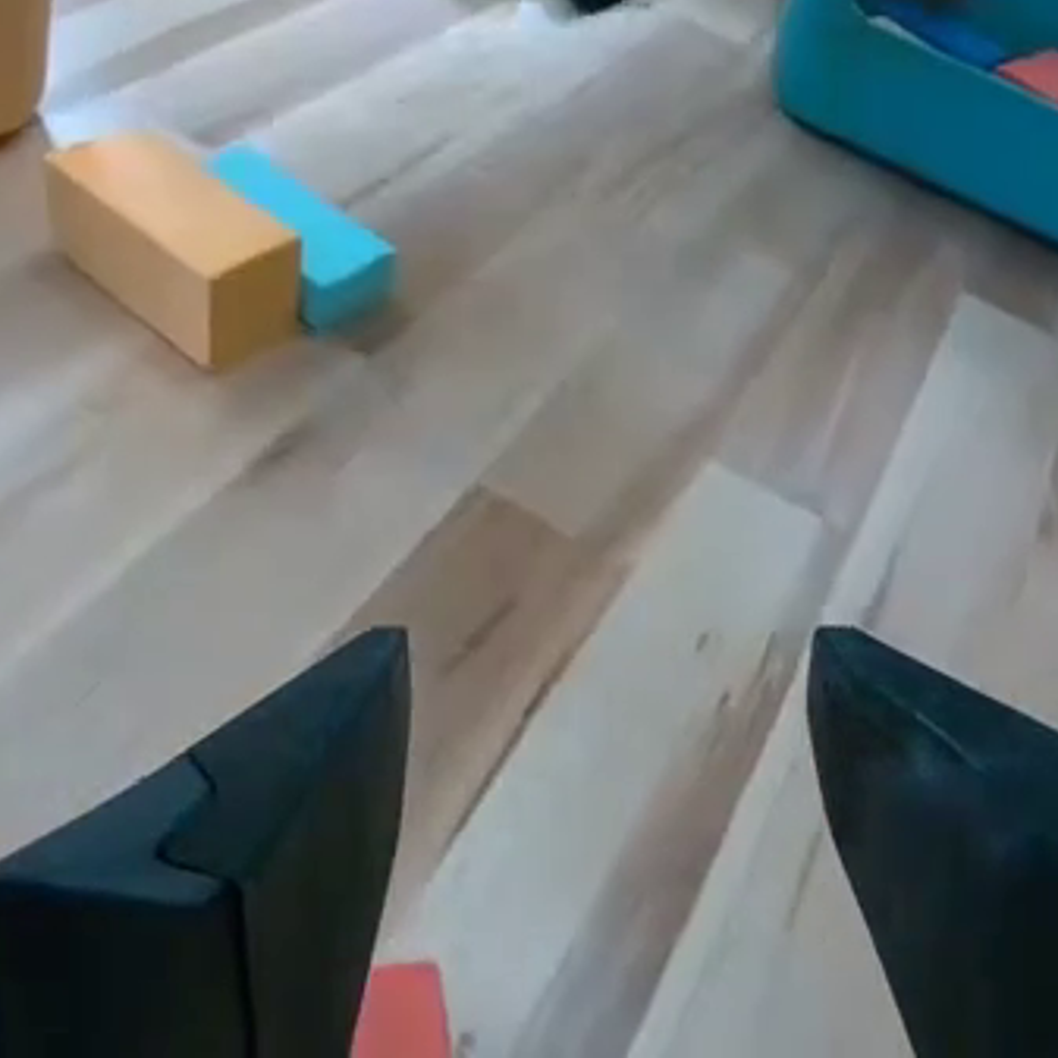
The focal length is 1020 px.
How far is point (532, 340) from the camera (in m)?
0.29
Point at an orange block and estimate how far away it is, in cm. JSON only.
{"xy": [171, 243], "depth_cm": 23.7}
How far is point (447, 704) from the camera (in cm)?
20.8
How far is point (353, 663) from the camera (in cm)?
9.4
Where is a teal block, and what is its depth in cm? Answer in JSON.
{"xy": [315, 233], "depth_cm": 27.3}
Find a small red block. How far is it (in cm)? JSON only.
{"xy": [406, 1009], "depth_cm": 15.8}
